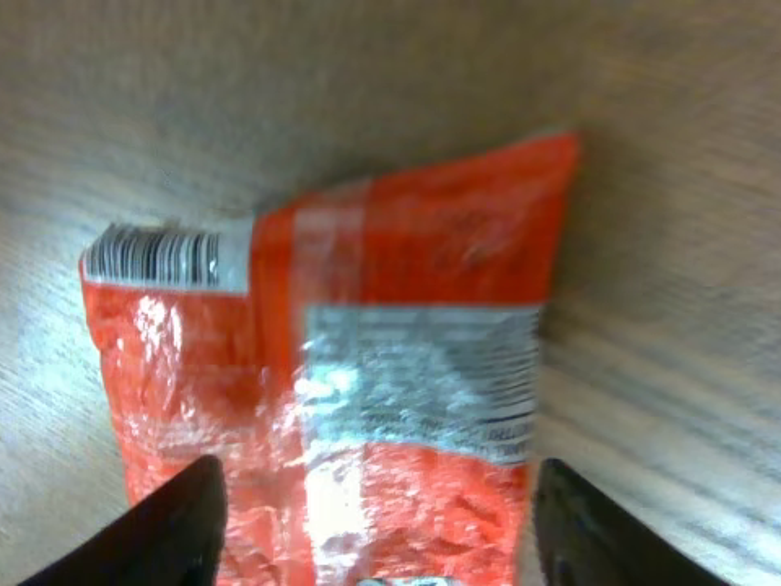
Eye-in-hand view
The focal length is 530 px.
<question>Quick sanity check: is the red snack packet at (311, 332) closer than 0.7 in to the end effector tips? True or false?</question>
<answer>False.</answer>
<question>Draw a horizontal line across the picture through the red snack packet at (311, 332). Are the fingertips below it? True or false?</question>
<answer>True.</answer>
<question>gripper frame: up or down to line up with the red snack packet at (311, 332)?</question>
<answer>Up.</answer>
